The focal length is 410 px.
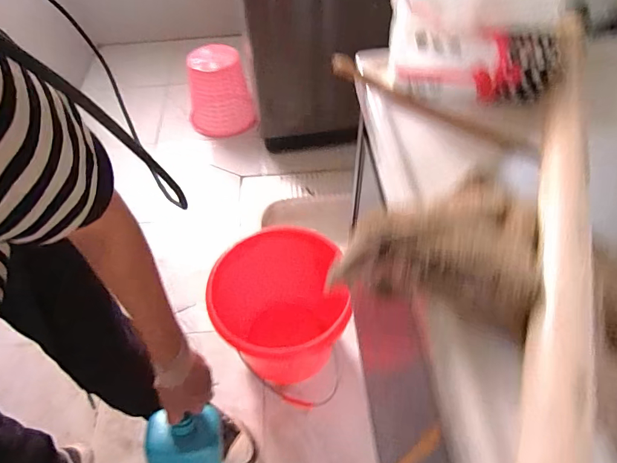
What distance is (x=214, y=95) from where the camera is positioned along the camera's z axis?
154.8cm

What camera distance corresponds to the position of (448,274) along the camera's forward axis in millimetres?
222

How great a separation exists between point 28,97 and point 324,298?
3.127 ft

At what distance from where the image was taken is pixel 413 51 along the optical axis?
335 millimetres

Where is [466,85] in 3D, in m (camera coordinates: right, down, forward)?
(0.128, -0.119, 0.344)

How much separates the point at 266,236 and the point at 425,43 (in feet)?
2.155

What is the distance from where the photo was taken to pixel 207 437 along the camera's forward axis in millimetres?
544

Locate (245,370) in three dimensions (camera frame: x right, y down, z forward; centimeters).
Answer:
(-15.7, 34.4, 101.0)

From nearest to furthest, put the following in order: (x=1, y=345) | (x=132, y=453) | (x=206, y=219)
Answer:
1. (x=132, y=453)
2. (x=1, y=345)
3. (x=206, y=219)

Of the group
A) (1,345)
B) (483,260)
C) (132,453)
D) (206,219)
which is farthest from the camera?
(206,219)

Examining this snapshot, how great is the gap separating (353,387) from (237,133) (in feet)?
3.487

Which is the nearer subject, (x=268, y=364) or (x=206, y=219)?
(x=268, y=364)

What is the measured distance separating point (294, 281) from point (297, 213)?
1.471 feet

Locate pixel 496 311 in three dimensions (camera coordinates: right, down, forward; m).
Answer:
(0.096, 0.041, 0.218)

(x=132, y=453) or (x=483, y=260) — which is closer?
(x=483, y=260)

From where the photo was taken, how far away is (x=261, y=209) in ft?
4.886

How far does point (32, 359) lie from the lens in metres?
0.985

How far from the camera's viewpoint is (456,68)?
338 millimetres

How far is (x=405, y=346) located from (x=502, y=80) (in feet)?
2.138

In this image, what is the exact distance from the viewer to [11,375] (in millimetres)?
936

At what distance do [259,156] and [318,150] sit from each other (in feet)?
0.769

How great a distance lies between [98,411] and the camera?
0.950 meters

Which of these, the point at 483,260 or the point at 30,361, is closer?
the point at 483,260
